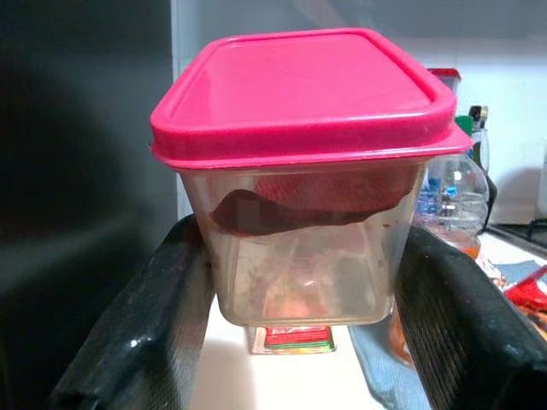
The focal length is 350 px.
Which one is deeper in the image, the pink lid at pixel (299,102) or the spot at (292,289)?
the spot at (292,289)
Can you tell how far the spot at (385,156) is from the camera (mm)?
60 mm
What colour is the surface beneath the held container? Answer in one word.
White
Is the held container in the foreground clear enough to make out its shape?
Yes, the container is reasonably sharp and its shape is easy to make out.
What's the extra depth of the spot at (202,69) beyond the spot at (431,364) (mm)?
34 mm
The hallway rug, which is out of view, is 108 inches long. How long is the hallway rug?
108 inches
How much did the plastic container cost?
Can't tell from the photo.
